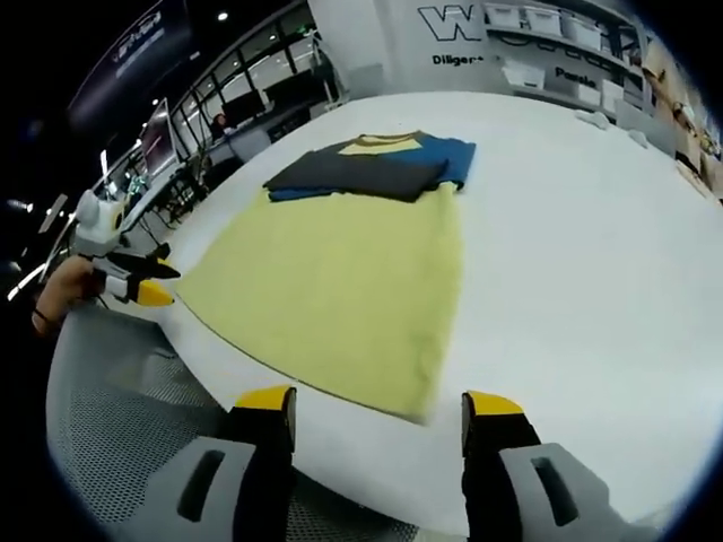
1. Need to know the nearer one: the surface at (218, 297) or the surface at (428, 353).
The surface at (428, 353).
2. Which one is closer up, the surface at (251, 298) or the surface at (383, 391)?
Going with the surface at (383, 391).
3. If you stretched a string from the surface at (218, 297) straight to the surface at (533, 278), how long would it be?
Close to 31.8 centimeters.
